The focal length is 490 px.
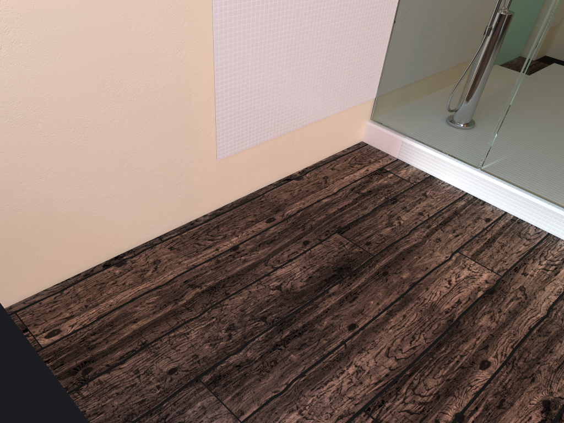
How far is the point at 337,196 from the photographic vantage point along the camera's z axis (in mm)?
2348

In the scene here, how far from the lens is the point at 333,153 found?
2648 mm

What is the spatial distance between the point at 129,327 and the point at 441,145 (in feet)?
5.62

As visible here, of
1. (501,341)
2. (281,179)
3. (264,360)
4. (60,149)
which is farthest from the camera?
(281,179)

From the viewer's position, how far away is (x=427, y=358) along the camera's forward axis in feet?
5.46

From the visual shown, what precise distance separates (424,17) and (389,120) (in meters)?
0.55

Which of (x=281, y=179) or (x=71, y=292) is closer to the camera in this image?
(x=71, y=292)

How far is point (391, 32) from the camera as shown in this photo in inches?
93.6

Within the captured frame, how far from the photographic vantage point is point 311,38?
6.60 ft

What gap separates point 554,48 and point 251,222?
1.39 meters

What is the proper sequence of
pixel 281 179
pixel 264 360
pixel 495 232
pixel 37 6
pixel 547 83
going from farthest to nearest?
pixel 281 179, pixel 495 232, pixel 547 83, pixel 264 360, pixel 37 6

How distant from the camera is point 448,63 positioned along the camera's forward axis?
2233 millimetres

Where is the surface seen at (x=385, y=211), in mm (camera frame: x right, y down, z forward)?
(482, -92, 2280)

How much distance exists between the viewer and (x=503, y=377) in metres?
1.63

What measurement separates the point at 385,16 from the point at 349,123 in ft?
1.78

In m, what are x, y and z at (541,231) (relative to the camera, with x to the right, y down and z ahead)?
(1.19, 0.00, 2.24)

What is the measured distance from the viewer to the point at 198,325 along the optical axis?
1708 mm

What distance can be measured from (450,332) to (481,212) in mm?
800

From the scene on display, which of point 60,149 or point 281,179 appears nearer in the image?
point 60,149

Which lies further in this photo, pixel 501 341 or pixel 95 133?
pixel 501 341

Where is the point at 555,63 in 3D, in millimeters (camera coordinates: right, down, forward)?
(1074, -659, 1916)

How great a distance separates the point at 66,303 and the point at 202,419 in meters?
0.68

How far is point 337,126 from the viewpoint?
2.52 m
